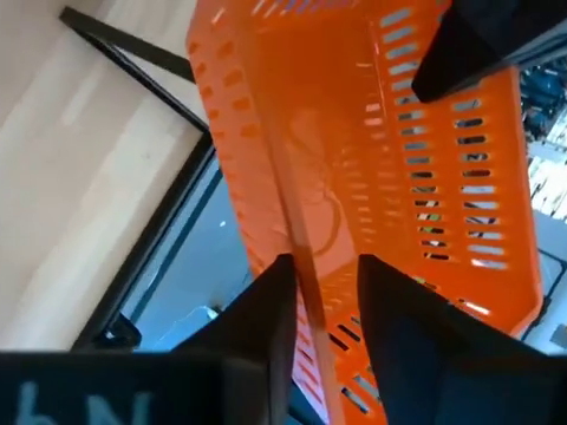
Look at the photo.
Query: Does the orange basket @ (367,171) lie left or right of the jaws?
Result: Right.
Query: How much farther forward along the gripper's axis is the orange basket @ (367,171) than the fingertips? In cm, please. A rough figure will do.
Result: About 11 centimeters.
